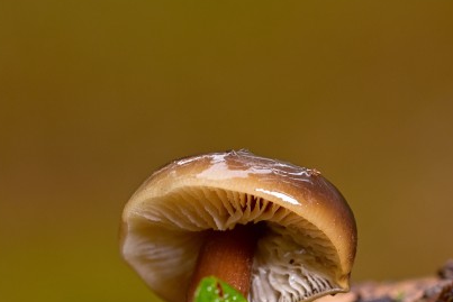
> For my depth test, please say which of the surface at 155,275 and the surface at 262,185 is the farther object.
the surface at 155,275
> Camera distance of the mushroom stem at 224,267?
about 0.142 meters
> Is the mushroom at 237,235 nearer than 0.36 meters to the camera or not?
yes
> please estimate depth for the surface at 178,252
about 0.157 meters
